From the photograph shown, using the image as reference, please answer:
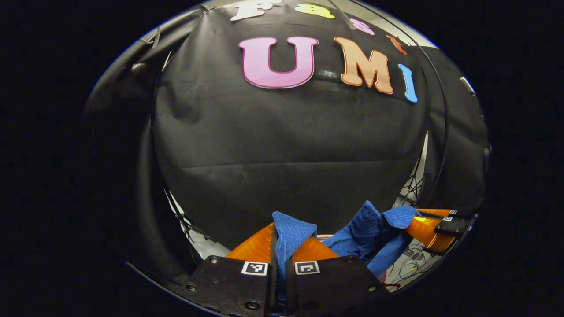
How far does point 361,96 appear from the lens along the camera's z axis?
1.370 feet

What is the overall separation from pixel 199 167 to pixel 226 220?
0.27 meters

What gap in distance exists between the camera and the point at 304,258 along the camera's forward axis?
75 millimetres

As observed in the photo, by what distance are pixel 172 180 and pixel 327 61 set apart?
2.472 ft

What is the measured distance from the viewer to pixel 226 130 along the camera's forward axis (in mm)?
413

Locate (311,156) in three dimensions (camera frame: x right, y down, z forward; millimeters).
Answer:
(101, -19, 468)

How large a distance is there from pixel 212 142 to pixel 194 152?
0.249ft

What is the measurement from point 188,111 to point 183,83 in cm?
13.2

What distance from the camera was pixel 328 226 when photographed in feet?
2.06

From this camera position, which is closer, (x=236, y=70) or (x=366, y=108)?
(x=236, y=70)

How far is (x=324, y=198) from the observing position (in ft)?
1.76

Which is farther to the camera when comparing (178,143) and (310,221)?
(310,221)

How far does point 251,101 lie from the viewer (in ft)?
1.32

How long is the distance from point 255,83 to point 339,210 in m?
0.69

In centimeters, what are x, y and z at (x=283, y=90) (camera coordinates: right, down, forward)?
(0.7, -25.7, 40.2)

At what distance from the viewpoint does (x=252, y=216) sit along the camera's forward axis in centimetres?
51.2

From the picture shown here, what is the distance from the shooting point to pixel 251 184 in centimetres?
46.6

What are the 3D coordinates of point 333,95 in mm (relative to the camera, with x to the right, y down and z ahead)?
(179, -256, 413)

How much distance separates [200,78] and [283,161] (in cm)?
45.2

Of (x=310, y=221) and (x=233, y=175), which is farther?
(x=310, y=221)

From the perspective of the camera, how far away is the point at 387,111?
0.44 metres
